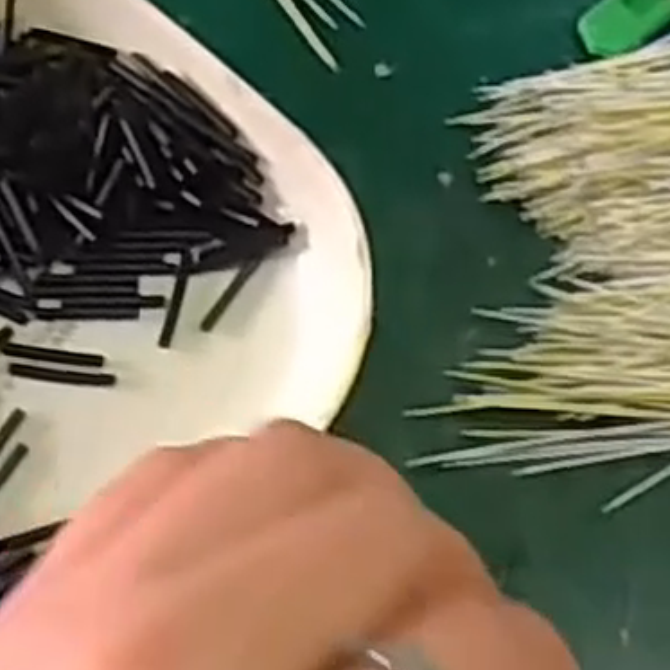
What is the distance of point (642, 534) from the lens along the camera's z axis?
9.03 inches

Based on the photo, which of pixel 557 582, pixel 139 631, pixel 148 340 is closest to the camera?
pixel 139 631

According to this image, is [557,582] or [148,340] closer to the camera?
[557,582]

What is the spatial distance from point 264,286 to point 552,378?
0.190ft

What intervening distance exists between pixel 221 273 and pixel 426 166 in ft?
0.16

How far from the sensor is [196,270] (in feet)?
0.83

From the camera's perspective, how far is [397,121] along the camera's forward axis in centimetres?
26.8

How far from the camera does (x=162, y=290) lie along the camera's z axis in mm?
252

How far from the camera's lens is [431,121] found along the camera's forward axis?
0.876ft

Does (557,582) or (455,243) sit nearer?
(557,582)

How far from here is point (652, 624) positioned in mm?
222

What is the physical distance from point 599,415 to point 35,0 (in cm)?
14.6

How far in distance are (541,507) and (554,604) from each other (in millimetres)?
17

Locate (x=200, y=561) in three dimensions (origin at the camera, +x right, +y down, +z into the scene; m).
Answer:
(-0.016, 0.027, 0.156)

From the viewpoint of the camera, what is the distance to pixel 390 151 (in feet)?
0.87

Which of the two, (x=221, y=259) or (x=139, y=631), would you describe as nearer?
(x=139, y=631)

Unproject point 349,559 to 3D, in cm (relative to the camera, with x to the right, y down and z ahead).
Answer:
(0.2, 2.8, 16.2)

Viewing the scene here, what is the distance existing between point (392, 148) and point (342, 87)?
0.02 meters

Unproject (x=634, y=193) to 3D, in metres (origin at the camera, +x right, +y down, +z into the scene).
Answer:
(0.057, -0.027, 0.242)

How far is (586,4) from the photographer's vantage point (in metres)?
0.27

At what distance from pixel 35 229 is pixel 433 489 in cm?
9.3

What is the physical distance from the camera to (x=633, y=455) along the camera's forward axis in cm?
23.1

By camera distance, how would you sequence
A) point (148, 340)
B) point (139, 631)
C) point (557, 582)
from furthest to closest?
1. point (148, 340)
2. point (557, 582)
3. point (139, 631)
